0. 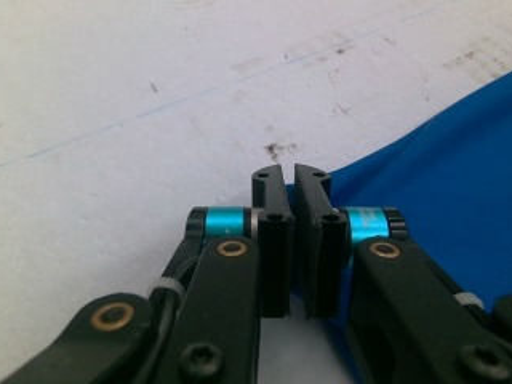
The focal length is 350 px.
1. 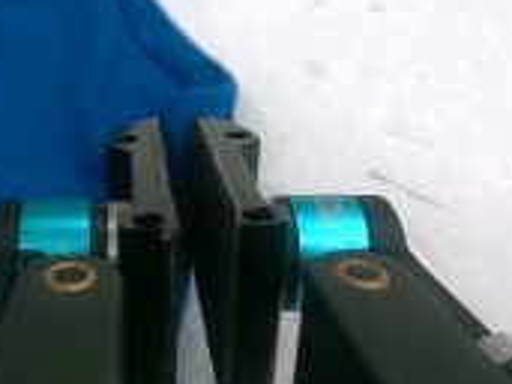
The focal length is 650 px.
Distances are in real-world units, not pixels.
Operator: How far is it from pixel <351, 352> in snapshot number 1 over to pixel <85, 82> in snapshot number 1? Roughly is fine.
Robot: roughly 9 cm
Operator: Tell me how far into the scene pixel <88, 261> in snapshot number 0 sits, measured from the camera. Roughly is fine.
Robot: About 11 cm from the camera.
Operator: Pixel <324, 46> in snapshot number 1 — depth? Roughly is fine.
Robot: It's about 15 cm away.
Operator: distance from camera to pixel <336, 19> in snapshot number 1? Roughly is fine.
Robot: The camera is 15 cm from pixel <336, 19> in snapshot number 1.
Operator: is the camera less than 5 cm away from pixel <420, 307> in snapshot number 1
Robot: Nope
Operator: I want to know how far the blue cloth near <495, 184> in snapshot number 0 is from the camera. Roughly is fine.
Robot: Its depth is about 13 cm.
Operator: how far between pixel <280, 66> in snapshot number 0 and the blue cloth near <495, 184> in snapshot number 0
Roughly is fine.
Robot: roughly 10 cm
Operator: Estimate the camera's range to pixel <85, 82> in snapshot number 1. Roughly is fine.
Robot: It's 13 cm away.
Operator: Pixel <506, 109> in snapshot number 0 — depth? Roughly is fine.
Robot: Close to 16 cm.
